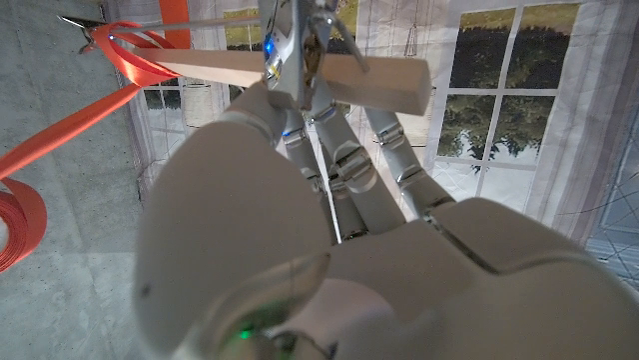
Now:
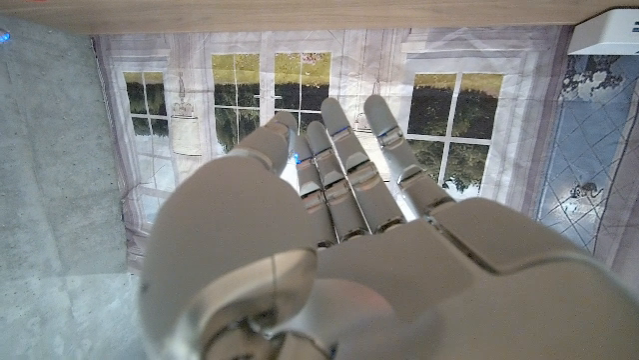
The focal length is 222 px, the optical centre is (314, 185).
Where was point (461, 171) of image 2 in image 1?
[516, 130]
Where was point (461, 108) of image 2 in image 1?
[520, 52]
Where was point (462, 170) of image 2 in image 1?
[517, 129]
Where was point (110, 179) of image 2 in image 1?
[126, 157]
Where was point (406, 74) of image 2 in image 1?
[450, 15]
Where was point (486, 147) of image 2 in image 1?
[551, 98]
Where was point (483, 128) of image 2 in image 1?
[548, 75]
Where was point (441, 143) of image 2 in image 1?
[492, 97]
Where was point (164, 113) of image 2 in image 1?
[176, 83]
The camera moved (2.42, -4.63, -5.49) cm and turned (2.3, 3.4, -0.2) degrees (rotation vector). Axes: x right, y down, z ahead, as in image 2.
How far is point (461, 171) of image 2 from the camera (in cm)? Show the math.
Same point in image 1: (516, 130)
Lens distortion: small
Corrected for the turn = (516, 130) rotated by (-2.3, -3.4, 0.2) degrees = (492, 142)
Shift in x = 492 - 461 = 31 px
Pixels from centre = 492 - 314 = 178 px
Depth = (focal length * move right - pixels from centre * move ahead) / shift = (222 * 2.42 - 178 * (-5.49)) / 31 = (537.24 - (-977.22)) / 31 = 1514.46 / 31 = 48.9 cm
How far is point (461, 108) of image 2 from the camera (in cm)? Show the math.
Same point in image 1: (520, 52)
Lens distortion: small, but non-square pixels can throw off triangulation
Depth: about 47.7 cm
